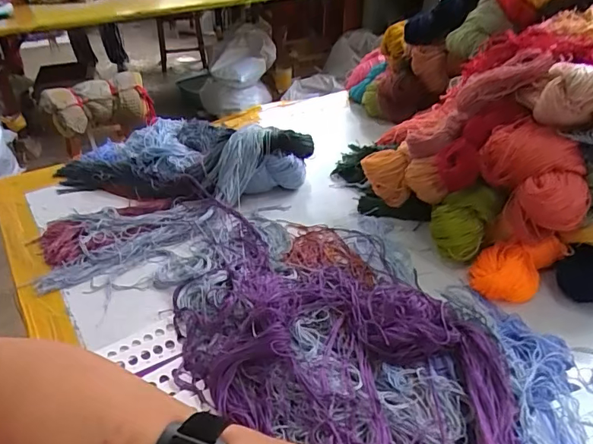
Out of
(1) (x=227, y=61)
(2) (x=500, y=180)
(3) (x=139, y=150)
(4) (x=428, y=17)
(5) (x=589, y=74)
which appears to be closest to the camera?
(5) (x=589, y=74)

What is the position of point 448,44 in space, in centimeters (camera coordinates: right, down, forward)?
(26.8, -31.9, 88.4)

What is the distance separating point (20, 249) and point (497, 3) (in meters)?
0.865

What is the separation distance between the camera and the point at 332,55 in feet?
8.856

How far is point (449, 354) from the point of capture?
462 mm

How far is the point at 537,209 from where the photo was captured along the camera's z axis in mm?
532

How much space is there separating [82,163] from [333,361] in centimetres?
59.7

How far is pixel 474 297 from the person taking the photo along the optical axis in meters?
0.559

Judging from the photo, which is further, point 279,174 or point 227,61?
point 227,61

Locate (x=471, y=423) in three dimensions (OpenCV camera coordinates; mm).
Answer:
(142, 167, 412)

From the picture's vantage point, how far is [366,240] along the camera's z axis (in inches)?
25.08

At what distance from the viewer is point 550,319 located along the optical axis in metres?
0.541

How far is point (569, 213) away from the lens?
525mm

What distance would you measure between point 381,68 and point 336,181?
0.394 meters

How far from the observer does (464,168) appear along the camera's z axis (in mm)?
571

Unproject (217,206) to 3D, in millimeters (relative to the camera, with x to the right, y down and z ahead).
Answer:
(-116, -23, 666)

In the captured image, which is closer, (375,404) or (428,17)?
(375,404)

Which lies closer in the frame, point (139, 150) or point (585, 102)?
point (585, 102)

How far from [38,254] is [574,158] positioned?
65.8cm

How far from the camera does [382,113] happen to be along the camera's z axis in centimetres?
98.4

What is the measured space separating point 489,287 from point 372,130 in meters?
0.527

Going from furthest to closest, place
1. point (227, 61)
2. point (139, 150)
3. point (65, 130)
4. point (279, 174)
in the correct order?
1. point (227, 61)
2. point (65, 130)
3. point (139, 150)
4. point (279, 174)

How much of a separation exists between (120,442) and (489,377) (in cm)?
32.5
